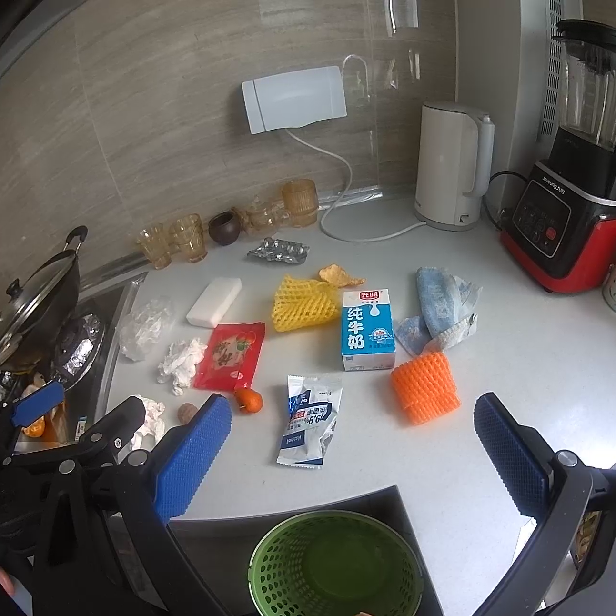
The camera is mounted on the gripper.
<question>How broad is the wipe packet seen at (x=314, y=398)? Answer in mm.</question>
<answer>52 millimeters.</answer>
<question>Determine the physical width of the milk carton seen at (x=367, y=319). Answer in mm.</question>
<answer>62 millimeters.</answer>
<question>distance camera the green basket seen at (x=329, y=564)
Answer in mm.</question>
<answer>488 millimeters.</answer>
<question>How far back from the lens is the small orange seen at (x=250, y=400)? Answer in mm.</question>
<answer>325 millimeters.</answer>
